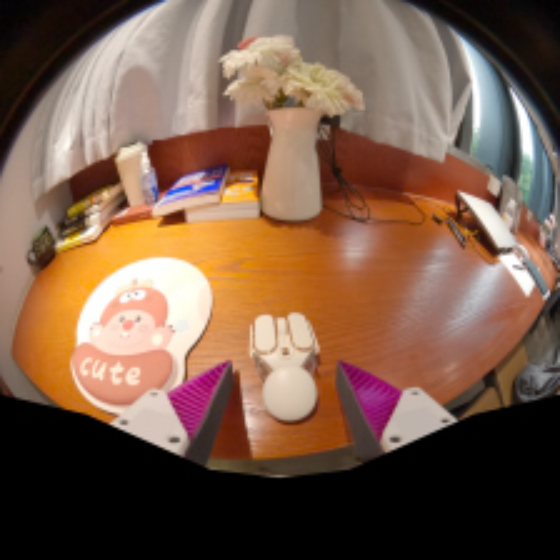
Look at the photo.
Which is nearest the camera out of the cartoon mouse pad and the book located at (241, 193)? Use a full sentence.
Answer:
Comparing the cartoon mouse pad and the book located at (241, 193), the smaller distance from the camera belongs to the cartoon mouse pad.
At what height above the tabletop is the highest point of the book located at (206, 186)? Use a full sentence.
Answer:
The top of the book located at (206, 186) is 6.3 centimeters above the tabletop.
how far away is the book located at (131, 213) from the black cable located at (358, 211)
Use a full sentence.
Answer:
As the crow flies, the black cable located at (358, 211) to the book located at (131, 213) is 53.9 centimeters.
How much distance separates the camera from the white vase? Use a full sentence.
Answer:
Relative to the camera, the white vase sits at a depth of 37.1 centimeters.
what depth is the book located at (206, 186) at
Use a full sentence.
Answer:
The z-distance from the camera to the book located at (206, 186) is 40.5 centimeters.
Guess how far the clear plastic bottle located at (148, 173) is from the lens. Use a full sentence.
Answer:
In camera coordinates, the clear plastic bottle located at (148, 173) has a depth of 37.8 centimeters.
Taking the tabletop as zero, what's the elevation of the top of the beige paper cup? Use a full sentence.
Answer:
The top of the beige paper cup is 18.3 centimeters above the tabletop.
